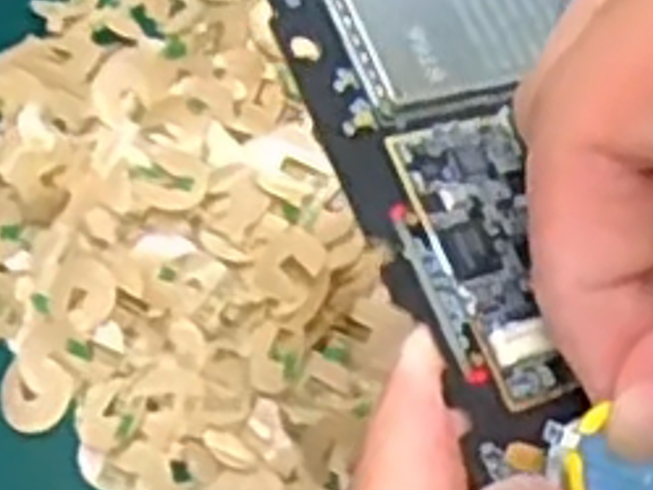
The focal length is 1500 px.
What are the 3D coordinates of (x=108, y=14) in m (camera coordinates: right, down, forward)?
(-0.055, -0.059, 0.387)

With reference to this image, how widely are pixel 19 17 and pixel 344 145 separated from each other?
0.642 ft

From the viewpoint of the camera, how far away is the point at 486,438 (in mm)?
204

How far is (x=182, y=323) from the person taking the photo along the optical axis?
36.0cm

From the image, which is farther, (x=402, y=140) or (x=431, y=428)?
(x=402, y=140)

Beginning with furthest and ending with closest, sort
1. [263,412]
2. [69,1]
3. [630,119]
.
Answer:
[69,1] → [263,412] → [630,119]

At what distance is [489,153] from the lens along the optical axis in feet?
0.740

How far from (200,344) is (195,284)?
0.014 meters

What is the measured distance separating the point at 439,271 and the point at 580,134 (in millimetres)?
34

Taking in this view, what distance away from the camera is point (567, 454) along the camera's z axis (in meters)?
0.201

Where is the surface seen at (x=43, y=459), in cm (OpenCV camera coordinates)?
(-6.5, 5.0, 36.0)

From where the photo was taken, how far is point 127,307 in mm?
359

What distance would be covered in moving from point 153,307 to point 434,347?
0.162 m

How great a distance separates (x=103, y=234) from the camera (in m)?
0.361

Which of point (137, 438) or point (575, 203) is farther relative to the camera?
point (137, 438)

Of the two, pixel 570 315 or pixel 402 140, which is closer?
pixel 570 315

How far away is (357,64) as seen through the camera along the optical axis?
223 millimetres

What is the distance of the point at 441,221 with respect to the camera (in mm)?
217

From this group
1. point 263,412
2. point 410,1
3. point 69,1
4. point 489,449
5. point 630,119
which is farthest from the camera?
point 69,1

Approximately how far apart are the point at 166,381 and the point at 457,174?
15.3 cm

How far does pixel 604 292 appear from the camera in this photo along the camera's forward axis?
0.652ft

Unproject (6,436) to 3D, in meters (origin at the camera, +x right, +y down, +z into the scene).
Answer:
(-0.075, 0.045, 0.363)
